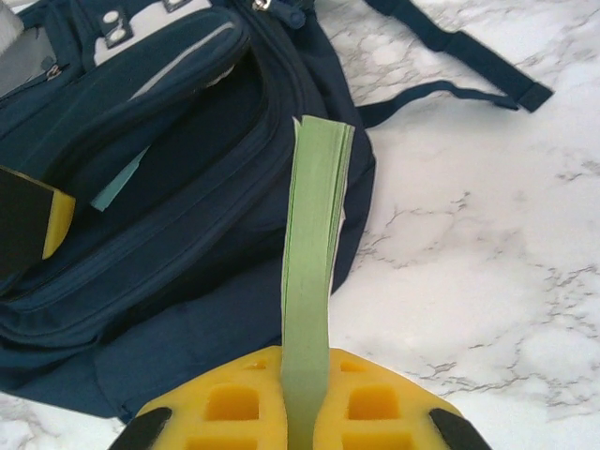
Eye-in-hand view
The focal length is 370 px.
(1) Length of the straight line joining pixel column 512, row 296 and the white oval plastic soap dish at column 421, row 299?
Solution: This photo doesn't show any white oval plastic soap dish.
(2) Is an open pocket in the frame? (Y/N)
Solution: Y
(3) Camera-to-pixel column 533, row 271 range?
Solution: 0.250 meters
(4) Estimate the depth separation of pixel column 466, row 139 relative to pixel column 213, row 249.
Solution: 0.066 meters
